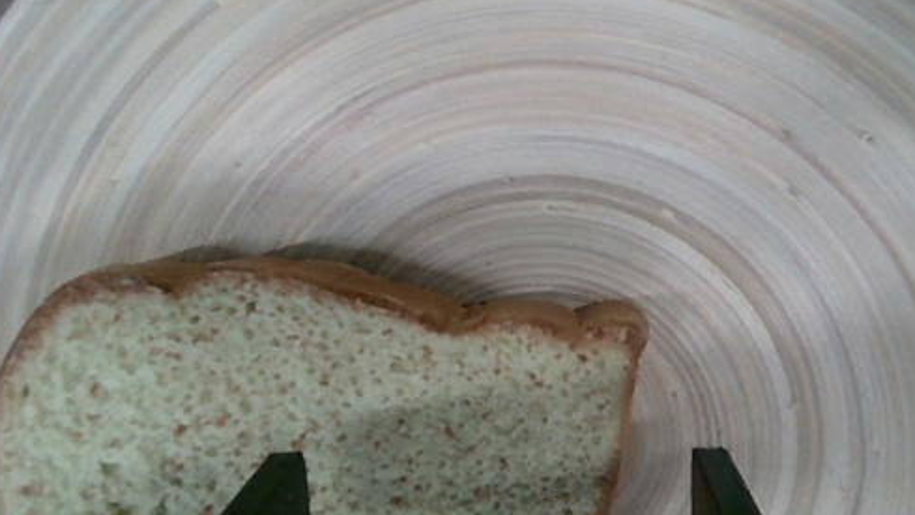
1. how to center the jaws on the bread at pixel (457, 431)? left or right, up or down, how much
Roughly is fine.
9 millimeters left / 10 millimeters up.
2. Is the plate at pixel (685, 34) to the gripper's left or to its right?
Right.
